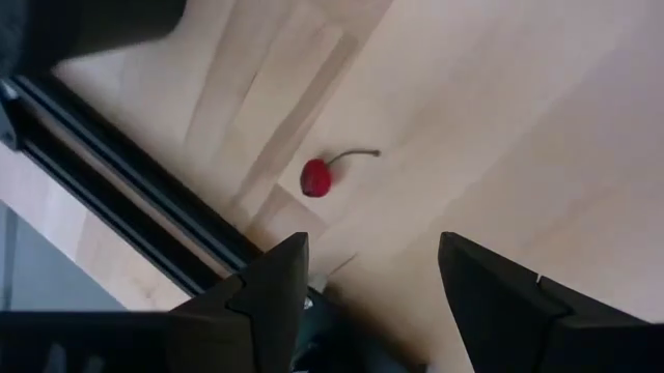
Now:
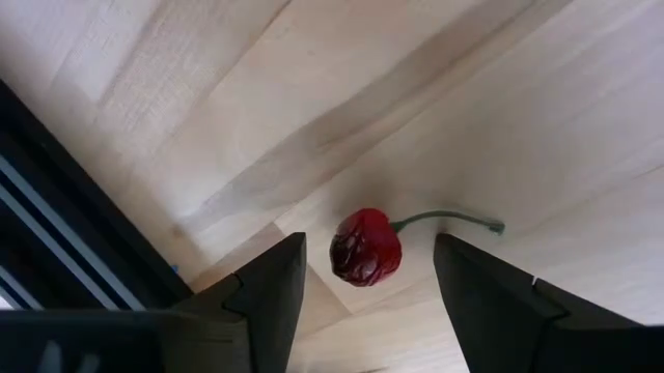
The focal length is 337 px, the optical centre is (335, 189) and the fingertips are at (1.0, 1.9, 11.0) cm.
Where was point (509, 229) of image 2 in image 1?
[382, 152]
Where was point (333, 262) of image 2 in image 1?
[301, 188]
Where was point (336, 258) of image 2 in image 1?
[302, 186]
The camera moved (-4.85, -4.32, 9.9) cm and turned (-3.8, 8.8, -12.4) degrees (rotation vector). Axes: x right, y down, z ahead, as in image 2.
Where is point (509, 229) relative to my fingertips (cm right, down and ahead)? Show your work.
Same point in image 1: (382, 152)
Lens distortion: small
With the camera's turn undone = (382, 152) rotated by (3.8, -8.8, 12.4) degrees = (340, 135)
Disparity in x = 340 - 509 = -169 px
Pixels from centre = 340 - 335 = 5 px
Depth = (focal length * move right - pixels from centre * move ahead) / disparity = (337 * (-4.85) - 5 * 9.9) / (-169) = (-1634.45 - 49.5) / (-169) = -1683.95 / (-169) = 10.0 cm
Right of the camera = (x - centre x) * depth / focal length = (509 - 335) * 10.0 / 337 = 5.2 cm
Down from the camera = (y - centre y) * depth / focal length = (229 - 189) * 10.0 / 337 = 1.2 cm
Offset = (right, down, depth) - fingertips = (5.2, 1.2, 10.0) - (1.0, 1.9, 11.0) = (4.2, -0.7, -1.0) cm
Between the fingers? maybe
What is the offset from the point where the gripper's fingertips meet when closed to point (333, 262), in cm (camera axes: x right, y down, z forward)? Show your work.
Same point in image 1: (301, 188)
Lens distortion: small
With the camera's turn undone = (301, 188) rotated by (3.8, -8.8, 12.4) degrees = (251, 152)
Disparity in y = 152 - 262 = -110 px
Pixels from centre = 152 - 189 = -37 px
Depth = (focal length * move down - pixels from centre * move ahead) / disparity = (337 * (-4.32) - (-37) * 9.9) / (-110) = (-1455.84 - (-366.3)) / (-110) = -1089.54 / (-110) = 9.9 cm
Right of the camera = (x - centre x) * depth / focal length = (333 - 335) * 9.9 / 337 = -0.1 cm
Down from the camera = (y - centre y) * depth / focal length = (262 - 189) * 9.9 / 337 = 2.1 cm
Offset = (right, down, depth) - fingertips = (-0.1, 2.1, 9.9) - (1.0, 1.9, 11.0) = (-1.1, 0.2, -1.1) cm
Between the fingers? yes
